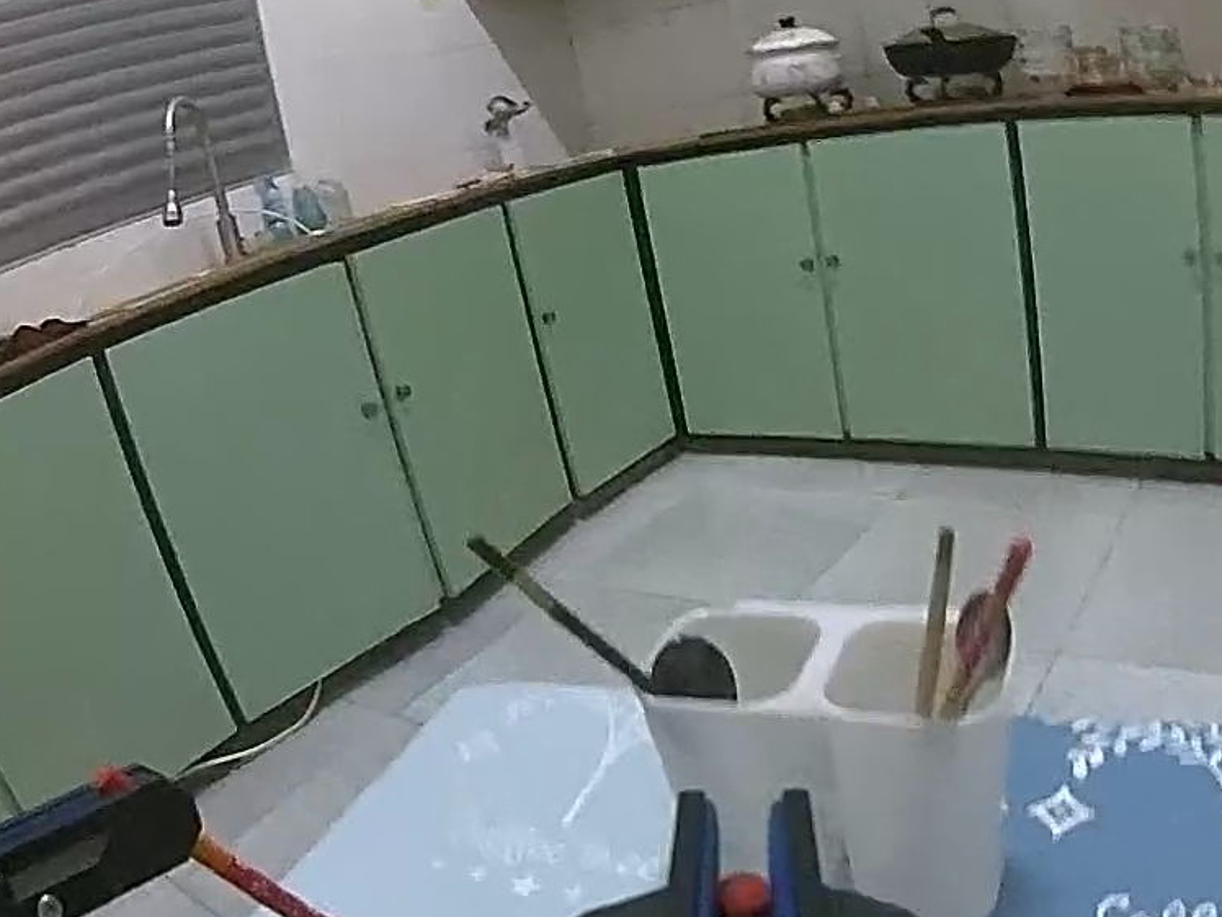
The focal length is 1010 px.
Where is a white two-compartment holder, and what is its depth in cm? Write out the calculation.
Pixel: (904, 796)
Edge pixels: (663, 755), (1004, 774)
Apparent span = √((1004 − 663)² + (774 − 755)²) = 342 px
True span ≈ 13.9 cm
Distance from the camera = focal length × true span ÷ apparent span = 1010 × 13.9 ÷ 342 = 41.0 cm
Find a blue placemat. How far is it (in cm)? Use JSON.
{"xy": [1213, 899], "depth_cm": 39.5}
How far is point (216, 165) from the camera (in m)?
1.755
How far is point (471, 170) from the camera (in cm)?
249.5
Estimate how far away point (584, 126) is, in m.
2.833
